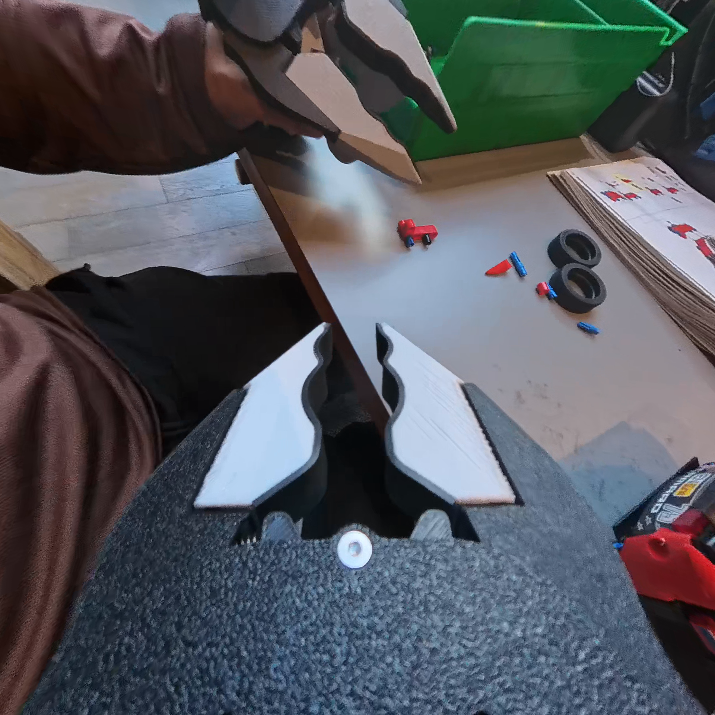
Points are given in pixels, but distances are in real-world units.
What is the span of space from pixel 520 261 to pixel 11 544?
354mm

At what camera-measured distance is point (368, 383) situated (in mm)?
195

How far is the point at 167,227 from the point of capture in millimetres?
1011

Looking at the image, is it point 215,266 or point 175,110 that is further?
point 215,266

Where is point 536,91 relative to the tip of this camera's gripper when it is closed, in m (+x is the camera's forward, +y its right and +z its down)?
(0.122, 0.164, -0.229)

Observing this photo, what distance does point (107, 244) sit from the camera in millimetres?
942

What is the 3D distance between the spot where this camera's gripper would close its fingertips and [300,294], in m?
0.20

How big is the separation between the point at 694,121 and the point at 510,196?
28.1cm

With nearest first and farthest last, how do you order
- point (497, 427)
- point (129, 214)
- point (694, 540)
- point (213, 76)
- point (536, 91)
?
point (497, 427), point (694, 540), point (213, 76), point (536, 91), point (129, 214)

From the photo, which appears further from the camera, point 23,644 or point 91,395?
point 91,395

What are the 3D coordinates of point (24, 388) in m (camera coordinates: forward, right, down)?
(0.151, -0.168, 0.016)

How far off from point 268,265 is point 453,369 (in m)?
0.96

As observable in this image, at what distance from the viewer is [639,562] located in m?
0.14

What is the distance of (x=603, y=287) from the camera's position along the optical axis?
9.85 inches

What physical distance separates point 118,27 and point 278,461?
1.016ft

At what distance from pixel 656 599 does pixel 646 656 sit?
0.463 feet

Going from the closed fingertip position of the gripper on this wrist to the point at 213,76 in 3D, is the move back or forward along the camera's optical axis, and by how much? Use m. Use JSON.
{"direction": "forward", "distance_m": 0.048}

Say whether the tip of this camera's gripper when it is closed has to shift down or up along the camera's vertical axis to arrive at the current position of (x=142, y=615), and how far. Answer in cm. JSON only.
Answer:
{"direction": "down", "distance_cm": 5.2}

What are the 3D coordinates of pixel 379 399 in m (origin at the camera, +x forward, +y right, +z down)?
(0.188, 0.014, 0.026)

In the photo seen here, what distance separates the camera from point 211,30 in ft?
0.63

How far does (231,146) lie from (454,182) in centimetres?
20.3

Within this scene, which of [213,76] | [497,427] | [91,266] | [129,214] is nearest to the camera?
[497,427]

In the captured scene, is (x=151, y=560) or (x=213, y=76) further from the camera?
(x=213, y=76)

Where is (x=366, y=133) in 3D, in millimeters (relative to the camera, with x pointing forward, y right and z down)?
(186, 6, -139)

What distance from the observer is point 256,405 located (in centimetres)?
8.8

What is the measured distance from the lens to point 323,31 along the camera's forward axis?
0.19 meters

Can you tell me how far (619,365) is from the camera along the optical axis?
0.24 m
